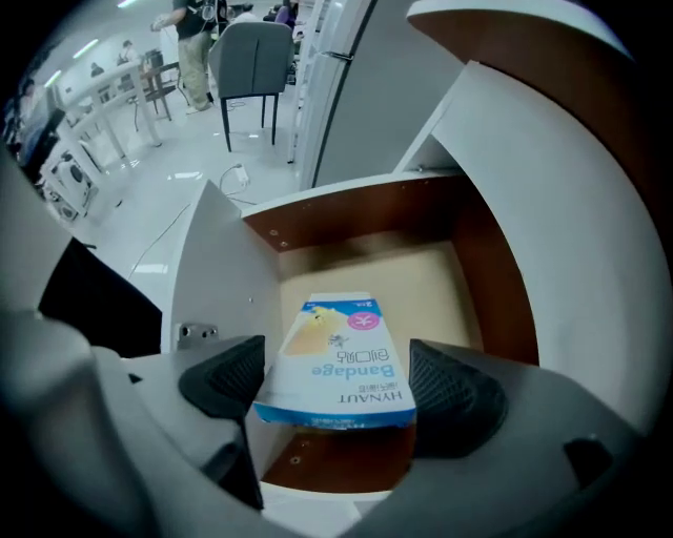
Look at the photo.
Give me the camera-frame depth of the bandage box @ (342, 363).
Around 7.4cm.
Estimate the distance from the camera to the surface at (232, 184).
Around 78.9cm.
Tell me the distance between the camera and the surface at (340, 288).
Around 22.2cm.
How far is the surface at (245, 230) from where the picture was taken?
Around 17.9cm.
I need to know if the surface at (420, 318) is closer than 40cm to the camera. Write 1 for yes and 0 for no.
1
